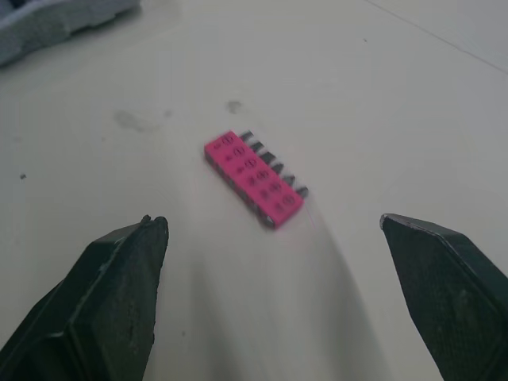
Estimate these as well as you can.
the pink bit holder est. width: 2.0 centimetres
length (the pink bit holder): 5.1 centimetres
